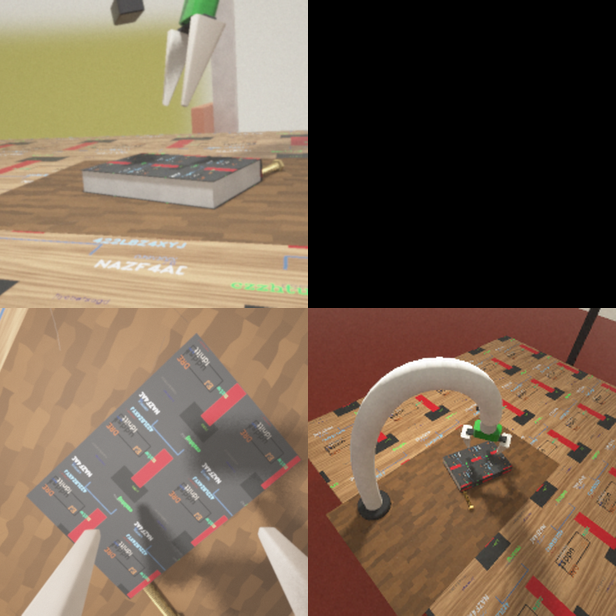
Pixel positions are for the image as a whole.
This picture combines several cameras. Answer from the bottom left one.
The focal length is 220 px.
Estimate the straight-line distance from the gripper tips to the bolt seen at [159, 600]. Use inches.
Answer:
roughly 5.9 in
